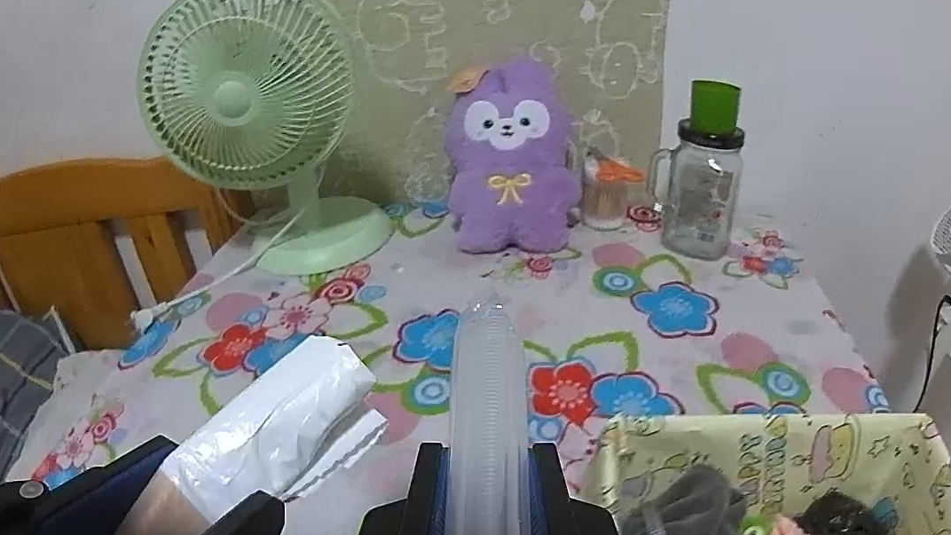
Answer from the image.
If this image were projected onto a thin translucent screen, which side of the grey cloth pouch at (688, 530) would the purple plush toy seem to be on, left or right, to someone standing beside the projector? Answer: Left
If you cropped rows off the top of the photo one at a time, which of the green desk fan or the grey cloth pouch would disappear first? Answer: The green desk fan
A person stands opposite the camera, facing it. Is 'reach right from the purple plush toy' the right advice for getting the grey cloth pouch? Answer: No
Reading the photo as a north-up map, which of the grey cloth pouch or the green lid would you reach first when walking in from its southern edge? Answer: The grey cloth pouch
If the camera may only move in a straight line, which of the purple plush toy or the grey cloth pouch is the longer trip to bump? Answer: The purple plush toy
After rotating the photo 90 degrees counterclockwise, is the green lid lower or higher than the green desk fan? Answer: Higher
